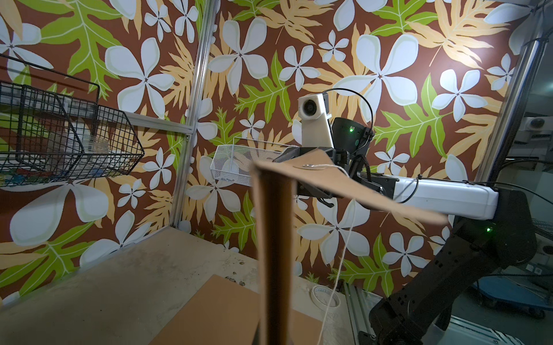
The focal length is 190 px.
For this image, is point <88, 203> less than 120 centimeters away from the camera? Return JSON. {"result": true}
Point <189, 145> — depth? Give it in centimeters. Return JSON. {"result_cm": 77.8}
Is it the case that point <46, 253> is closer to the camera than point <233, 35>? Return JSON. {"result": true}
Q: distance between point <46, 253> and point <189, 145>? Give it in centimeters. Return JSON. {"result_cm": 47.1}
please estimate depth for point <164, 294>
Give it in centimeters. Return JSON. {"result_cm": 46.6}
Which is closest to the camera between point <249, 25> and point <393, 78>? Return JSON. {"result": "point <393, 78>"}
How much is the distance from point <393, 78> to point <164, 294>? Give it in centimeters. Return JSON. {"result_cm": 85.6}
